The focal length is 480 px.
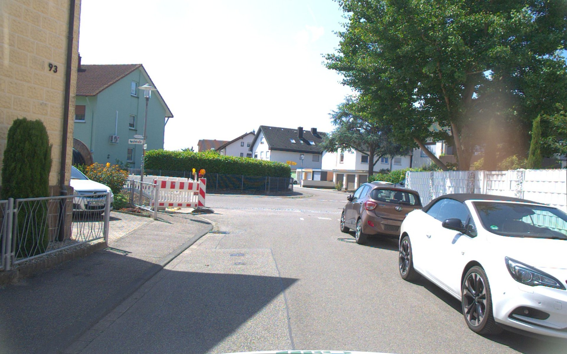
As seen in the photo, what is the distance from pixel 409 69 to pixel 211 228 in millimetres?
7333

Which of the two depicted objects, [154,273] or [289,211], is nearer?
[154,273]

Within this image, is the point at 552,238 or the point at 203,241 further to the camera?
the point at 203,241

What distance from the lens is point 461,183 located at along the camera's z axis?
1310 centimetres

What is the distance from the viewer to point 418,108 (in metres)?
17.4

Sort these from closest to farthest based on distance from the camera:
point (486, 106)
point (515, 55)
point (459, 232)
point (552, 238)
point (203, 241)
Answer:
point (552, 238) < point (459, 232) < point (203, 241) < point (515, 55) < point (486, 106)

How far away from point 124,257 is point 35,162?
203 centimetres

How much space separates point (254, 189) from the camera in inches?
1396

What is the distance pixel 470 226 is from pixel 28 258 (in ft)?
18.5

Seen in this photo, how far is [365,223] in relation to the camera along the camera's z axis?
1151cm

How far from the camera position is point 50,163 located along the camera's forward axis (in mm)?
8448

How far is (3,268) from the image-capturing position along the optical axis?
6338mm

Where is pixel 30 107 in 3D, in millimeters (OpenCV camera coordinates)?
(-4324, -1075, 8015)

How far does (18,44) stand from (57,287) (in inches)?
162

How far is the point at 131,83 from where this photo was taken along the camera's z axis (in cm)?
4040

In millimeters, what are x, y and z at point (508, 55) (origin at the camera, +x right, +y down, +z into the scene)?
(6059, -3116, 13082)

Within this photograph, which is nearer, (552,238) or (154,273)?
(552,238)

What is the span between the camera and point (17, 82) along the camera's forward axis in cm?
775

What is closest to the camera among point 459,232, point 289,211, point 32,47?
point 459,232

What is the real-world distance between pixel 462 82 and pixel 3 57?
11411 mm

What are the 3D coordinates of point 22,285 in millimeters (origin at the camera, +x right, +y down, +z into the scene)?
(-3205, 1275, 5741)

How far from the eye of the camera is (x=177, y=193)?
20.5 metres

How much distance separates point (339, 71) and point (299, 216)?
17.7ft
